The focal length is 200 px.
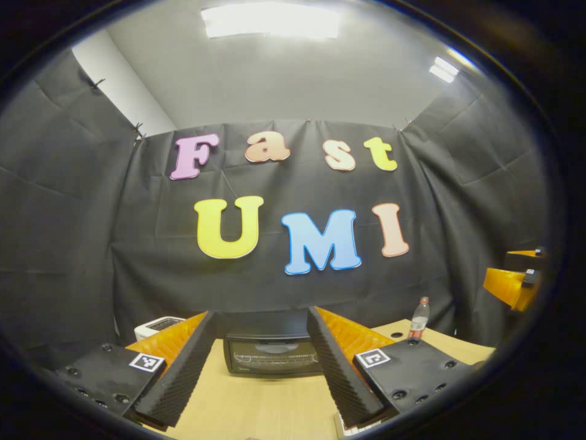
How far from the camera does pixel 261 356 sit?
440 mm

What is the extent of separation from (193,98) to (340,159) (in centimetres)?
224.4

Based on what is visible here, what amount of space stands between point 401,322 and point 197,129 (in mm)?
1830

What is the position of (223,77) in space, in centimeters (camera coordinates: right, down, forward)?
(-72.2, -198.9, 166.1)

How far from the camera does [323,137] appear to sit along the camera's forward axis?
3.829 ft

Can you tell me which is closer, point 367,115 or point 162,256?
point 162,256

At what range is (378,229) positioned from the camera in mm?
996

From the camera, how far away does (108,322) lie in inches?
19.76

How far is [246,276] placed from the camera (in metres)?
0.854

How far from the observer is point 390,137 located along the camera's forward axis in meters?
1.269

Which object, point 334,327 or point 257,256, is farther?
point 257,256

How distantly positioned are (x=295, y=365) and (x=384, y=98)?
3.051 m

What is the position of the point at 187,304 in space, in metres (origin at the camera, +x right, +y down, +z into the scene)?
(-0.495, 0.472, 0.768)

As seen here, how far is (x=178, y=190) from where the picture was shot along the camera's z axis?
934 millimetres

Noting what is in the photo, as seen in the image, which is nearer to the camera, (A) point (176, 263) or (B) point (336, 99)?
(A) point (176, 263)

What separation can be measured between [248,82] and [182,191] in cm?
194.7

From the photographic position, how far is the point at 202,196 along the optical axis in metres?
0.945
